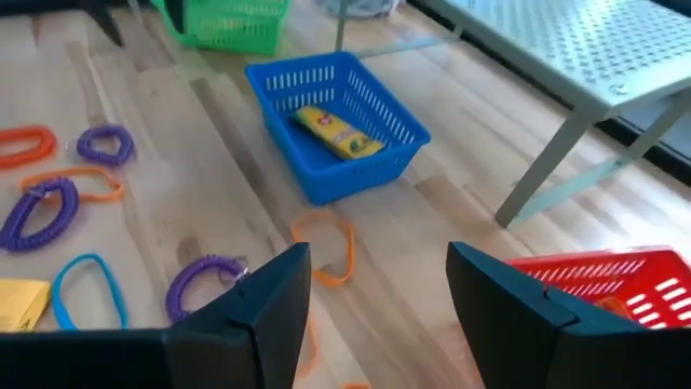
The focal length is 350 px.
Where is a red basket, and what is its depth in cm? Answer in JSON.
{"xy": [634, 281], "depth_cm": 26.0}
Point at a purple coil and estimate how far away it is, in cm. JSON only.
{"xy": [15, 242], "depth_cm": 24.0}
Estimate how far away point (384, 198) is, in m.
0.317
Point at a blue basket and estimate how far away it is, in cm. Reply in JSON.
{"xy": [327, 81], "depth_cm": 37.7}
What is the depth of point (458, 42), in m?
0.541
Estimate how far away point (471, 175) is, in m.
0.350
